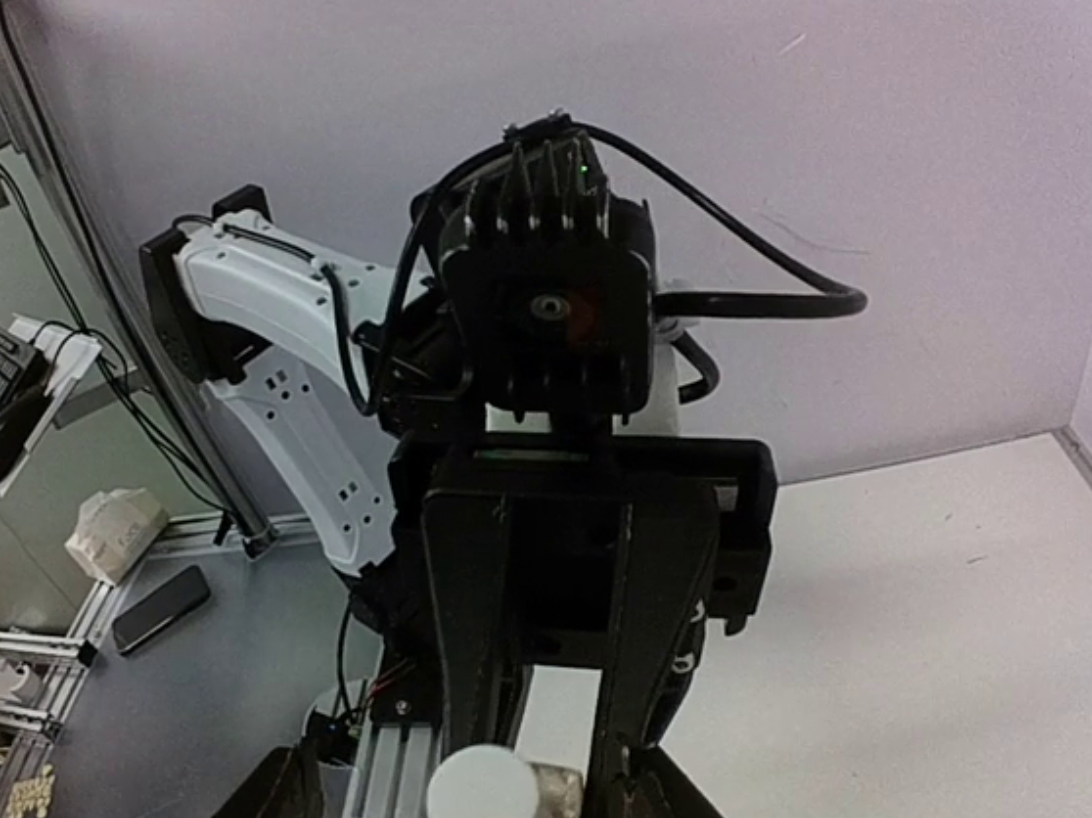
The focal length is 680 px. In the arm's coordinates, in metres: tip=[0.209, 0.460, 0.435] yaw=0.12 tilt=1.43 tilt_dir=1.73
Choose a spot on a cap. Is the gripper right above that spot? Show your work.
Cap: at (492, 815)
Where the gripper would land: (482, 771)
Gap right in the image ≈ 0.003 m
Gap up in the image ≈ -0.011 m
Image right, in the arm's axes = (cos(yaw), sin(yaw)) = (cos(0.12), sin(0.12)) = (0.993, 0.120)
Image up, in the arm's axes = (-sin(yaw), cos(yaw)) = (-0.120, 0.993)
Move = gap right * image right + gap up * image up = 0.003 * (0.993, 0.120) + (-0.011) * (-0.120, 0.993) = (0.004, -0.011) m
Target = tip + move = (0.209, 0.460) + (0.004, -0.011) = (0.213, 0.449) m
Length of the move = sqrt(0.004^2 + (-0.011)^2) = 0.012 m
Lined up (within 0.02 m)? 0.012 < 0.02, so yes
